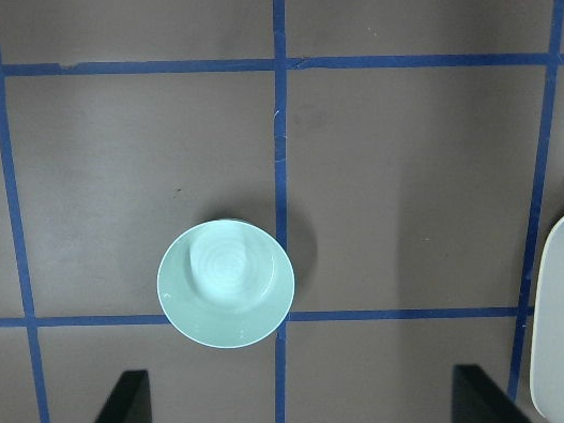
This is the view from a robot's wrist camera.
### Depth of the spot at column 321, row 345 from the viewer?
495mm

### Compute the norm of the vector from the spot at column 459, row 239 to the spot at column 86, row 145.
351mm

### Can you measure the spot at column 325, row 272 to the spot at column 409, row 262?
79mm

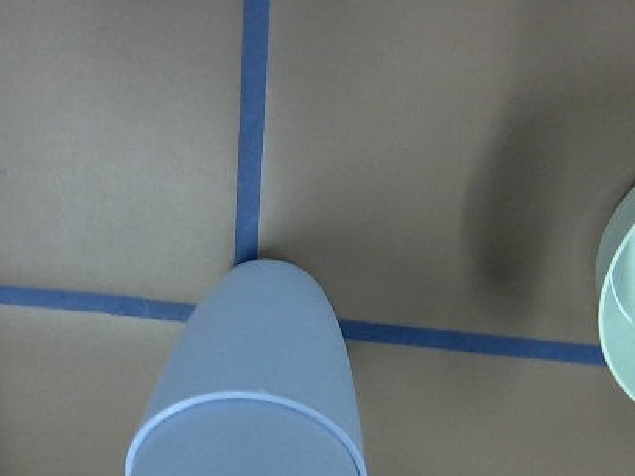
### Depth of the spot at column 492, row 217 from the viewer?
298mm

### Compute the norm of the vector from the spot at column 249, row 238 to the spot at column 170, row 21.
91mm

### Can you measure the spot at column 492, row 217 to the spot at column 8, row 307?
216mm

